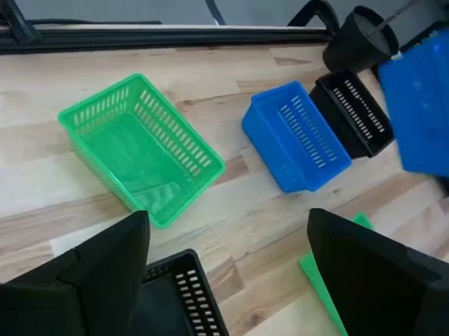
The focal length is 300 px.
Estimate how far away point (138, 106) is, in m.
0.375
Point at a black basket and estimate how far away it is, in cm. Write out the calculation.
Location: (344, 89)
Edges: (326, 75), (379, 151)
Span in pixels = √((379 - 326)² + (151 - 75)²) = 93 px
True span ≈ 16.0 cm
Distance from the camera = focal length · true span / span in pixels = 300 · 16.0 / 93 = 51.6 cm
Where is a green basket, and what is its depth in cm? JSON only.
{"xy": [137, 141], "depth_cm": 37.7}
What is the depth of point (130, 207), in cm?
32.6
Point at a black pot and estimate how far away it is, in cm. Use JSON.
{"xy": [354, 51], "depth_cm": 57.2}
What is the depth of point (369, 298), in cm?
7.3
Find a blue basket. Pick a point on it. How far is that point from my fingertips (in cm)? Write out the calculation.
Where the fingertips would meet: at (229, 223), depth ≈ 11.0 cm
Blue basket: at (296, 144), depth ≈ 49.8 cm
Ahead = object depth - fingertip depth = 49.8 - 11.0 = 38.8 cm
Right of the fingertips ≈ 14.7 cm
Down from the fingertips ≈ -6.3 cm
Total distance = √(ahead² + right² + down²) = √(38.8² + 14.7² + (-6.3)²) = 42.0 cm
